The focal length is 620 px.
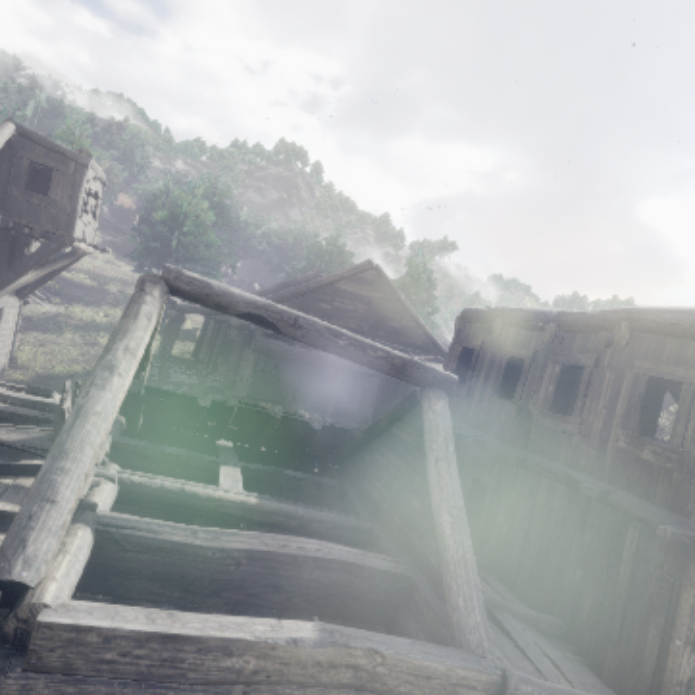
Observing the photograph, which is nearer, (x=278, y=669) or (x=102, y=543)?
(x=278, y=669)

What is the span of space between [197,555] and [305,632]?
2.27 metres

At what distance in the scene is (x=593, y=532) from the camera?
30.3ft

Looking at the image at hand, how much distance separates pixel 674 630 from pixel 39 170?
26578mm

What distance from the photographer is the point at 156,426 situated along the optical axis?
555 inches

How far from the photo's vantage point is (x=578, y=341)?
432 inches

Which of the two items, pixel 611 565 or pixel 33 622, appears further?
pixel 611 565

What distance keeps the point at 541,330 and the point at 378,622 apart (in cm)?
669

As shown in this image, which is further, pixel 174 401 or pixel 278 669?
pixel 174 401

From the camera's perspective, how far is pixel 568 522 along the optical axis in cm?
984

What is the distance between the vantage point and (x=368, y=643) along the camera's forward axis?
19.6 ft

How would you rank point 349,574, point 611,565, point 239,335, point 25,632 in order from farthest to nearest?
point 239,335, point 611,565, point 349,574, point 25,632

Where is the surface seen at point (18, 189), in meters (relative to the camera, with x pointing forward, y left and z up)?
(21.99, 10.54, 5.15)

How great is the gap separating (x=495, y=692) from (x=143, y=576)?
433 centimetres

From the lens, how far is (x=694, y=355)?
27.0 feet

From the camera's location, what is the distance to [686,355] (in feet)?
27.4

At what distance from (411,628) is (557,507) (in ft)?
12.3

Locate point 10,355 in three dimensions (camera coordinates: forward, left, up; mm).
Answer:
(28919, 14183, -373)

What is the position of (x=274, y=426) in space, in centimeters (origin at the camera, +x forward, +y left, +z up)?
(1299, 140, -164)

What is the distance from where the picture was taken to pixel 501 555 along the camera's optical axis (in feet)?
37.5

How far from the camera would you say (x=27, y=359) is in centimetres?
2869

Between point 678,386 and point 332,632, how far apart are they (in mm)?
12909

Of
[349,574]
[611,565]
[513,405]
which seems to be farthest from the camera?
[513,405]
